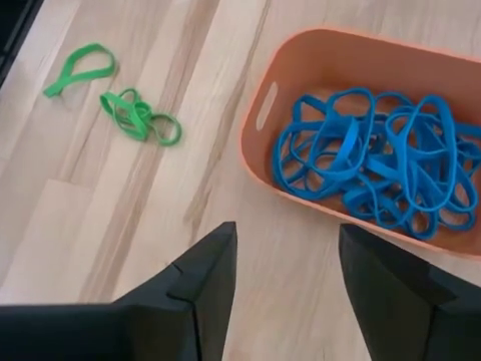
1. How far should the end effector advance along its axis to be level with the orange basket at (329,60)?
~0.128 meters
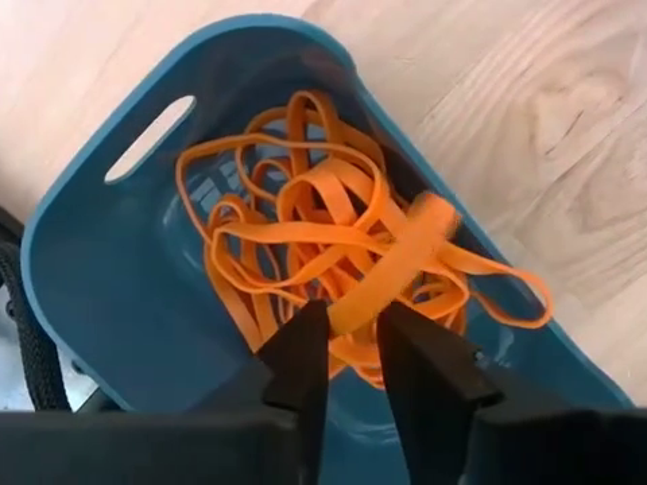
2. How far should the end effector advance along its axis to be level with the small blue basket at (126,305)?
~0.026 meters
